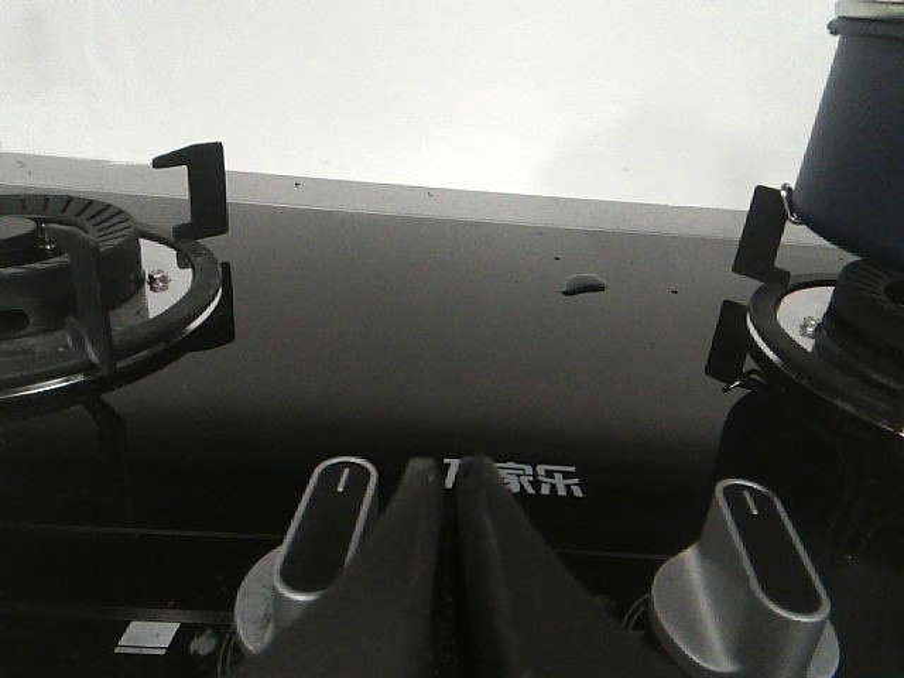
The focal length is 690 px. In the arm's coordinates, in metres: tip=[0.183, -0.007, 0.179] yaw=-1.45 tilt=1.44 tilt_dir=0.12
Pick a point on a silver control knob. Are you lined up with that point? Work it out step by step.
Silver control knob: at (739, 608)
Spot straight below the gripper: below the image
Offset right in the image ≈ 0.064 m
Offset up in the image ≈ 0.012 m
Image right, in the arm's axes = (cos(yaw), sin(yaw)) = (cos(-1.45), sin(-1.45)) = (0.121, -0.993)
Image up, in the arm's axes = (-sin(yaw), cos(yaw)) = (0.993, 0.121)
Move = offset right · image right + offset up · image up = 0.064 · (0.121, -0.993) + 0.012 · (0.993, 0.121) = (0.020, -0.062) m
Goal = tip + move = (0.183, -0.007) + (0.020, -0.062) = (0.203, -0.069) m
Length of the move = √(0.020² + (-0.062)²) = 0.065 m
Lined up (within 0.02 m)? 0.065 ≥ 0.02, so no
